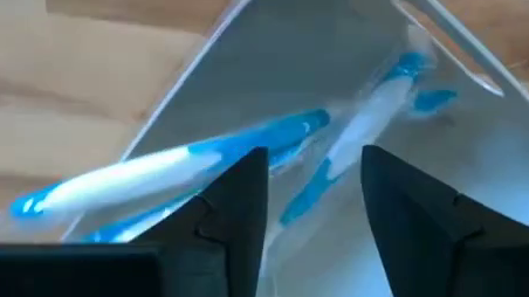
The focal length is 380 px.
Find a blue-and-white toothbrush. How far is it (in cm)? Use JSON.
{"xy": [166, 170], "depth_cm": 14.1}
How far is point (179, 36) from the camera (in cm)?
18.0
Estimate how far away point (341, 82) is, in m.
0.196
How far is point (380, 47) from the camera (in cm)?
19.4
